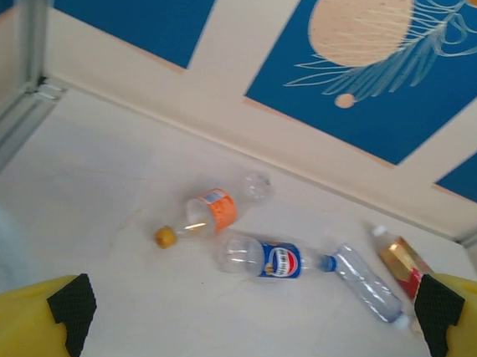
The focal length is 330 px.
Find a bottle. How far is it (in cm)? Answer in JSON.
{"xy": [210, 212], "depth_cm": 52.1}
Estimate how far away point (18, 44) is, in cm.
57.2
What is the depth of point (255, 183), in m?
0.64
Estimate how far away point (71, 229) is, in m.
0.47
